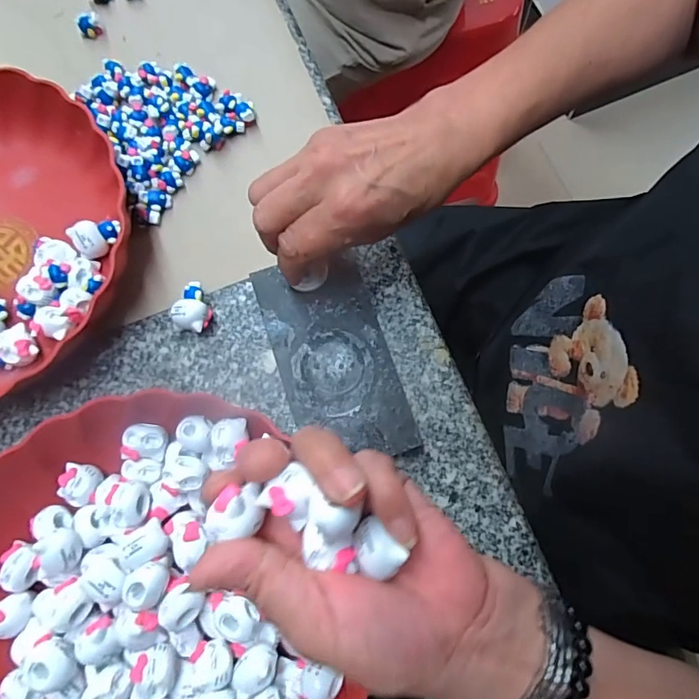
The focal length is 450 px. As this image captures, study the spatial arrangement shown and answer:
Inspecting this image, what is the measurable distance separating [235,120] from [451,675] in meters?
0.380

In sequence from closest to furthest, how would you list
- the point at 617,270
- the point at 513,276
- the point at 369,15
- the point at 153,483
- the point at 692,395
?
1. the point at 692,395
2. the point at 617,270
3. the point at 153,483
4. the point at 513,276
5. the point at 369,15

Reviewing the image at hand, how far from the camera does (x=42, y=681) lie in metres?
0.258

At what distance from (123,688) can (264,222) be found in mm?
262

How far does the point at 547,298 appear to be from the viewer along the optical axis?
1.046 feet

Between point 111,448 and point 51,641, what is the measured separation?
4.25 inches

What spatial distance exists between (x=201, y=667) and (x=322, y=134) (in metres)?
0.304

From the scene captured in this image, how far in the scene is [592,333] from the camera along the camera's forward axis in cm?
27.9

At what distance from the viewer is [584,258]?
28.7 cm

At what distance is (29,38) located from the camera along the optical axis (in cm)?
39.7

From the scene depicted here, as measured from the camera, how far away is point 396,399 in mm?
294

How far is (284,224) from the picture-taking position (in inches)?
9.87

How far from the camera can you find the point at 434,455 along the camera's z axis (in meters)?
0.303

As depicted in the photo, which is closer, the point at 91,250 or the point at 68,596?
the point at 68,596

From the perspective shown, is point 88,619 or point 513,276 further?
point 513,276

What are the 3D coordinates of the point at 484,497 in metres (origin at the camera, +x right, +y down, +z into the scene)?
(0.090, 0.097, 0.295)

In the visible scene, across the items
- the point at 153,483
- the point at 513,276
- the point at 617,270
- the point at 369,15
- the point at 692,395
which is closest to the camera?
the point at 692,395

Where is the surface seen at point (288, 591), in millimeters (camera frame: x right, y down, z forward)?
(-22, 91, 174)

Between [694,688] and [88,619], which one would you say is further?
[88,619]

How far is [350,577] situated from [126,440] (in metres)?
0.180

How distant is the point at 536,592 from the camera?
0.699 feet

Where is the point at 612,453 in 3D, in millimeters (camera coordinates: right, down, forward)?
(150, 59, 250)

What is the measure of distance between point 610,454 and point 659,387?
0.052 meters
